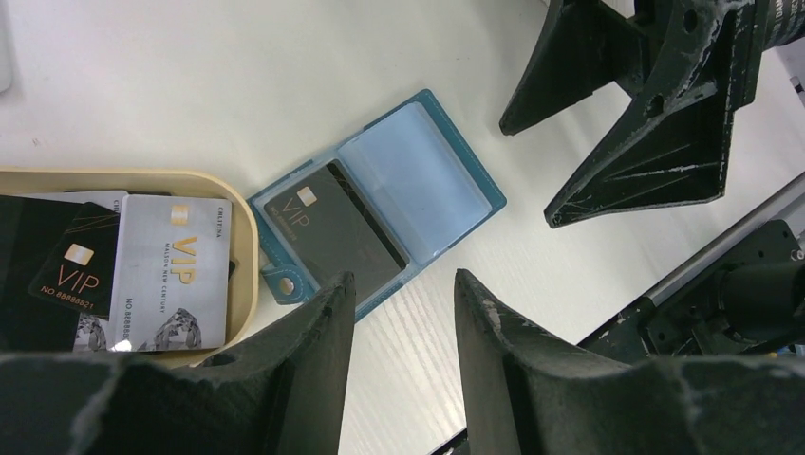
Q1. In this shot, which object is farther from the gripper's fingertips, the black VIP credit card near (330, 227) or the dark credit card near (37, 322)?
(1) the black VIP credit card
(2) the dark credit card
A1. 2

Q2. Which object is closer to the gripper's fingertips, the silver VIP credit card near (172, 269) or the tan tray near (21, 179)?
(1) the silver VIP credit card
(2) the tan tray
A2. 1

